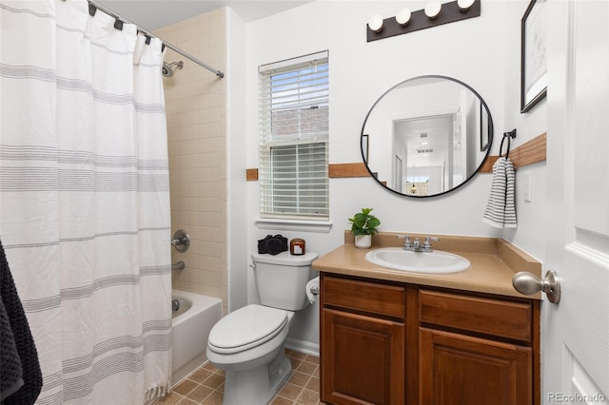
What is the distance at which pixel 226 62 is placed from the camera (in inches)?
78.9

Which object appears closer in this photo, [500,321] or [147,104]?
[500,321]

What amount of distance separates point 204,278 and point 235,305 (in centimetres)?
31

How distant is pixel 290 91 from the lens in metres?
2.09

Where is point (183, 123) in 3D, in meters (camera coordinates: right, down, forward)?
(-0.93, -0.61, 2.16)

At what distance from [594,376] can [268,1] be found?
2.33m

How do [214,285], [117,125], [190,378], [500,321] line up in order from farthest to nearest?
1. [214,285]
2. [190,378]
3. [117,125]
4. [500,321]

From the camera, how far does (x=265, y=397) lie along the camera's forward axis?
4.96ft

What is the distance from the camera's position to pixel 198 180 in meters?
2.11

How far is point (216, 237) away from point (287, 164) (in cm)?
75

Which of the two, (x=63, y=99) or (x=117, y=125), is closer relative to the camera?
(x=63, y=99)

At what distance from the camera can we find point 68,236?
118 cm

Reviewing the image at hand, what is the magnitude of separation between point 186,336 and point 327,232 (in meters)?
1.11

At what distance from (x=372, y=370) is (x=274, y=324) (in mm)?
539

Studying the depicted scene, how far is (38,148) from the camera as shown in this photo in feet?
3.48

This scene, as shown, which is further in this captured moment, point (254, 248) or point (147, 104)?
point (254, 248)

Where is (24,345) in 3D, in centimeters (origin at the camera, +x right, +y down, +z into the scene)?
(-54, 28, 55)

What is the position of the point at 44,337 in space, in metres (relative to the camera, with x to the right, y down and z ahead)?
(-0.99, 0.52, 1.07)

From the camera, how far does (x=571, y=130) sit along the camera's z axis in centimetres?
51

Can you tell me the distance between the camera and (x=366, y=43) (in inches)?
70.7

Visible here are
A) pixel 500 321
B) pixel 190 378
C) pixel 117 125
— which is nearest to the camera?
pixel 500 321

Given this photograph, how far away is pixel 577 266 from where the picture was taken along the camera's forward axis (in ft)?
1.56

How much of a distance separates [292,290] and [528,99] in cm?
151
